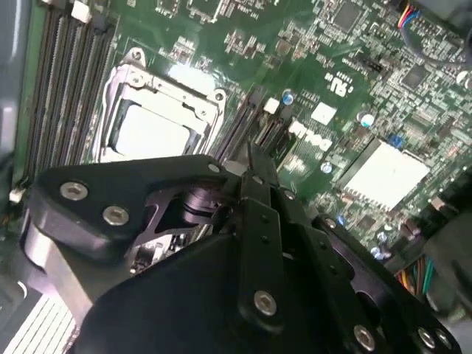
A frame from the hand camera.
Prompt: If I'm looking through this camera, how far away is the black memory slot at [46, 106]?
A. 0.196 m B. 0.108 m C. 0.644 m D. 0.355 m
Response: A.

